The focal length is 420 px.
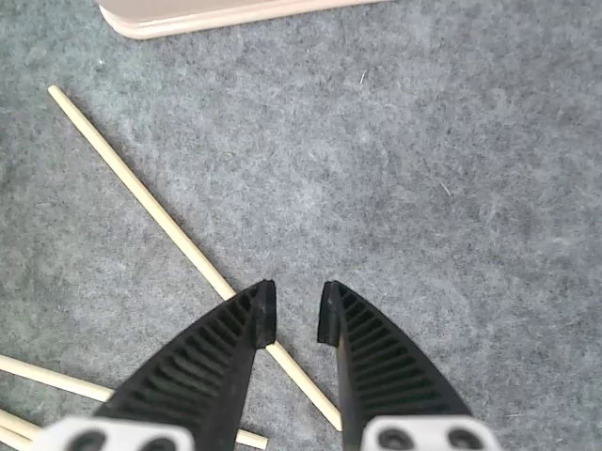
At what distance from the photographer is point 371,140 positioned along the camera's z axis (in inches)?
7.01

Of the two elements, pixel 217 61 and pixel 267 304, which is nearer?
pixel 267 304

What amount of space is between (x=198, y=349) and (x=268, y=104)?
0.378 ft

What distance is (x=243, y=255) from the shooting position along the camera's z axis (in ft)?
0.600

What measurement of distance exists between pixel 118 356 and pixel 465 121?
0.179 meters

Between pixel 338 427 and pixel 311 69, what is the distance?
152mm

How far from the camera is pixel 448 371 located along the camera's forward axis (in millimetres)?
177

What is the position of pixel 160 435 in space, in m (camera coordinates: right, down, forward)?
(-0.027, 0.037, 0.076)

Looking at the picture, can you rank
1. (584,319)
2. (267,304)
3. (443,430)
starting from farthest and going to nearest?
(584,319) → (267,304) → (443,430)

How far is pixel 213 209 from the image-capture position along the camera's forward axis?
18.4 cm

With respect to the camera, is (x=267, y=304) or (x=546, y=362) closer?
(x=267, y=304)

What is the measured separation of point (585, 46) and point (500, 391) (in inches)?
5.68

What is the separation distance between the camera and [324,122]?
0.590 feet

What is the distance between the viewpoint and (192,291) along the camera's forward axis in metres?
0.184

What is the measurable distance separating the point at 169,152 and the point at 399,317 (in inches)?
4.77

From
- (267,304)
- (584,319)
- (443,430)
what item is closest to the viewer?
(443,430)

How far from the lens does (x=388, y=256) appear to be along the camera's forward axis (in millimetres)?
178

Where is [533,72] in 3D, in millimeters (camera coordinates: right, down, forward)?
(91, -62, 173)

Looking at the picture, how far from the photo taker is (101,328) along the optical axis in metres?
0.188

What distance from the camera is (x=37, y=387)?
0.623 feet

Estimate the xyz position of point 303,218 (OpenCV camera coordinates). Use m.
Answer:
(-0.003, -0.003, 0.181)

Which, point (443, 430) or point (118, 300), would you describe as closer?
point (443, 430)

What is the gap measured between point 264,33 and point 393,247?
4.19 inches
